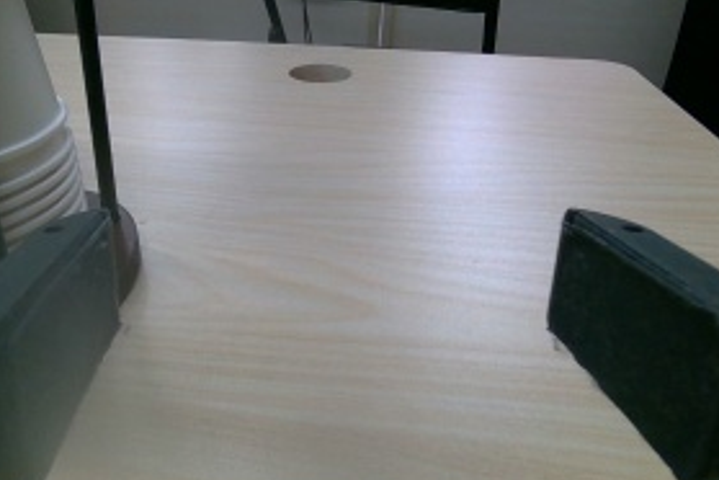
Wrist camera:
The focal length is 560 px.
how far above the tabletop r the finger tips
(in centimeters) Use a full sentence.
To bring its tips level with the tabletop, the hand must descend 7.2 centimetres.
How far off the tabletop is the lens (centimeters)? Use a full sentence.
The camera is 13.4 centimetres above the tabletop.
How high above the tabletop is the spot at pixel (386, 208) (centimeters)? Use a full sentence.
Measured up from the tabletop, the spot at pixel (386, 208) is at 0.0 centimetres.
